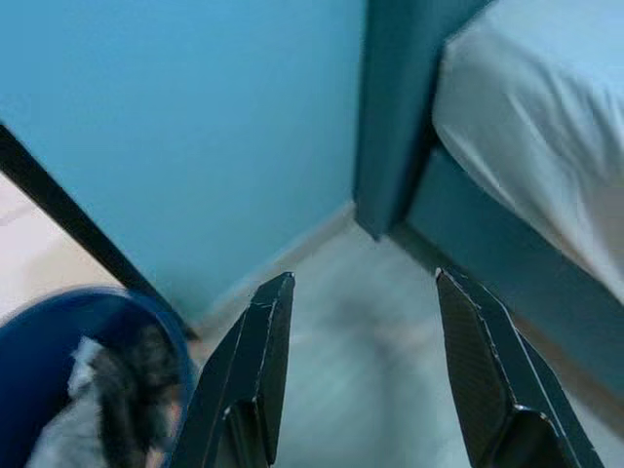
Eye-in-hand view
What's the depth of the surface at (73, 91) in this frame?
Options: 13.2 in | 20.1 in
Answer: 13.2 in
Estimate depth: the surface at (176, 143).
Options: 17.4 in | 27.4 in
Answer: 17.4 in
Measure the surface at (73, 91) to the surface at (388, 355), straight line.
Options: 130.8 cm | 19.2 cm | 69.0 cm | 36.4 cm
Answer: 69.0 cm
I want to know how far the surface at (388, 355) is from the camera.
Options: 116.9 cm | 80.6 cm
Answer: 80.6 cm
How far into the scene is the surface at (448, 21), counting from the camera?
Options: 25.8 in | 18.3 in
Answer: 18.3 in
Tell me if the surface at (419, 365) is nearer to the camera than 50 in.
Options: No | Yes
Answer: Yes
